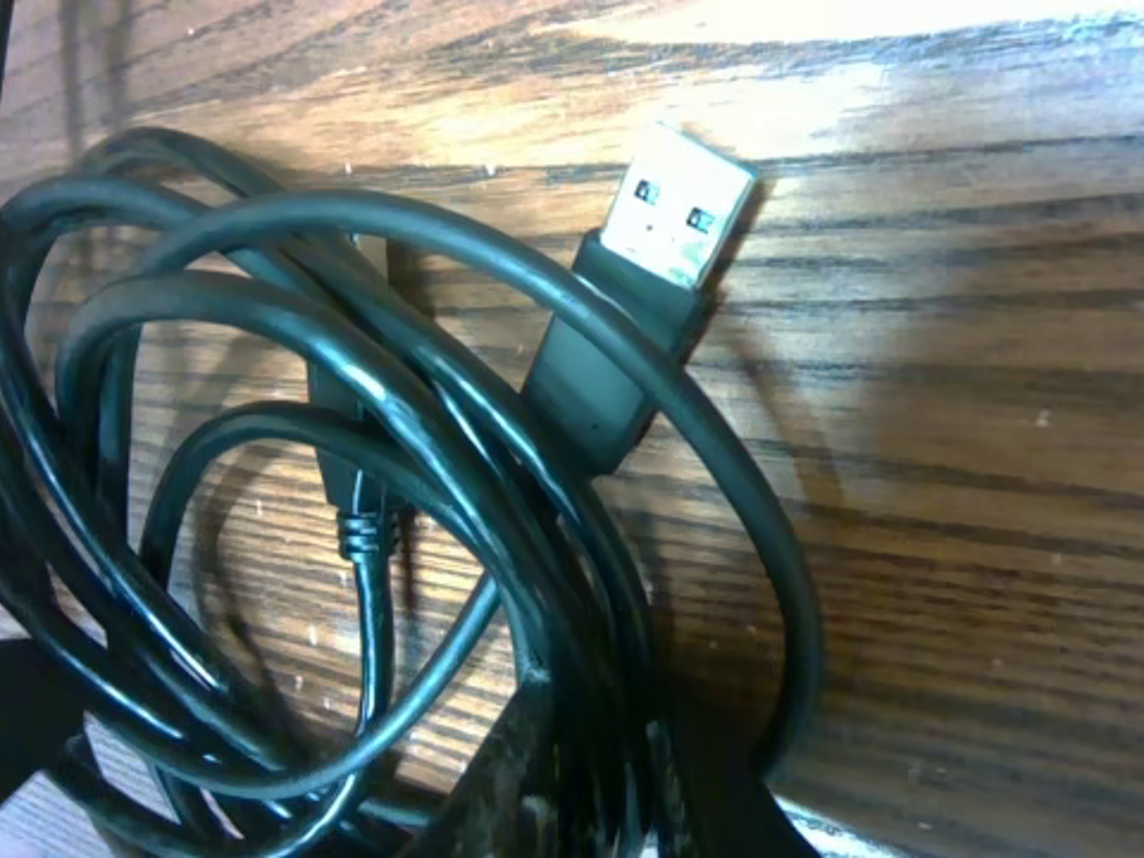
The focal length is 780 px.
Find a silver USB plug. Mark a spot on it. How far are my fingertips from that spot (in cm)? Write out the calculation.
Where the fingertips would meet: pixel (633, 709), depth ≈ 9.5 cm
Silver USB plug: pixel (685, 187), depth ≈ 8.0 cm
Forward = object depth - fingertip depth = 8.0 - 9.5 = -1.5 cm
Right of the fingertips ≈ 0.5 cm
Down from the fingertips ≈ -6.0 cm
Total distance = √(forward² + right² + down²) = √((-1.5)² + 0.5² + (-6.0)²) = 6.2 cm
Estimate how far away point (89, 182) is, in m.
0.106
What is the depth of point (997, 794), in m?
0.081
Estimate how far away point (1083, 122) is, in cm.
6.7
